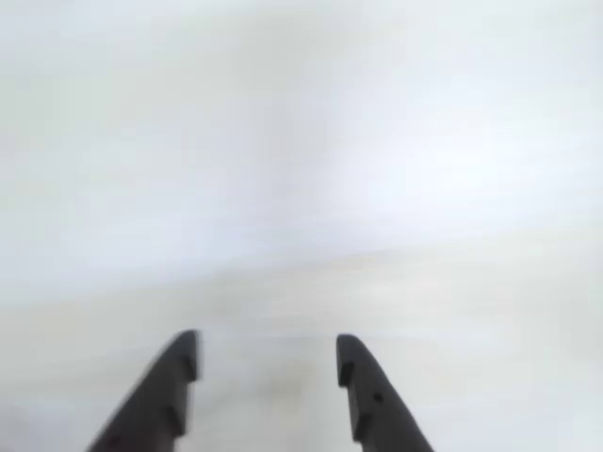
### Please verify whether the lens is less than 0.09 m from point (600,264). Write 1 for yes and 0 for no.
0

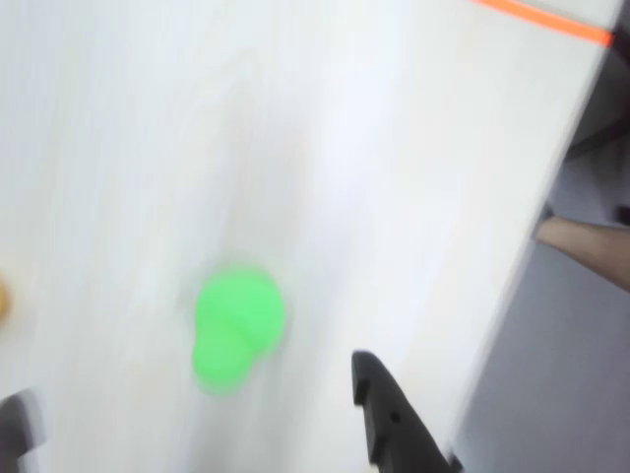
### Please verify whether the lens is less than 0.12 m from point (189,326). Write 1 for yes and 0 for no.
0

